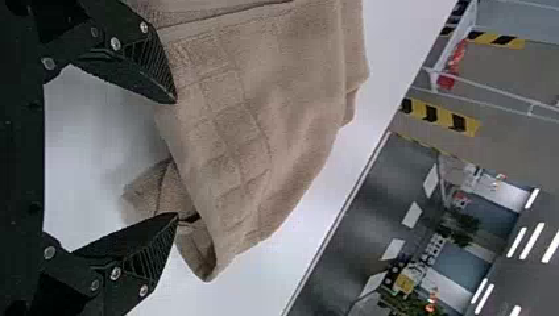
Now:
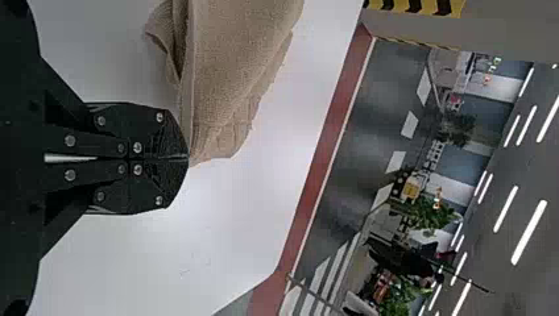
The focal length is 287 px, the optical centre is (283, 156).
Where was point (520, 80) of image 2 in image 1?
[527, 192]
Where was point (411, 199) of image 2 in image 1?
[404, 293]
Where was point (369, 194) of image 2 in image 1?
[361, 279]
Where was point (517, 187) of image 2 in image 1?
[520, 308]
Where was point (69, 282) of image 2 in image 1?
out of view
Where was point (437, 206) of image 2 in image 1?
[430, 307]
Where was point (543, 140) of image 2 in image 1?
[550, 262]
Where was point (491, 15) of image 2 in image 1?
[504, 141]
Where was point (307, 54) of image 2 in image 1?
[312, 193]
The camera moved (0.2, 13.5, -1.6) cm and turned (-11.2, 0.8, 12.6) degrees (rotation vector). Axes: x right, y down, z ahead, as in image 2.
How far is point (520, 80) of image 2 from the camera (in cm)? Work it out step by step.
Same point in image 1: (527, 192)
Lens distortion: small
With the camera's turn undone = (527, 192) rotated by (11.2, -0.8, -12.6) degrees = (519, 82)
Parallax in y = 82 - 80 = 2 px, too small to triangulate
Estimated depth ~ 1125.6 cm
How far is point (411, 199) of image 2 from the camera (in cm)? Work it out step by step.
Same point in image 1: (404, 293)
Lens distortion: small
With the camera's turn undone = (404, 293) rotated by (11.2, -0.8, -12.6) degrees = (411, 203)
Parallax in y = 203 - 199 = 4 px, too small to triangulate
Estimated depth ~ 831.8 cm
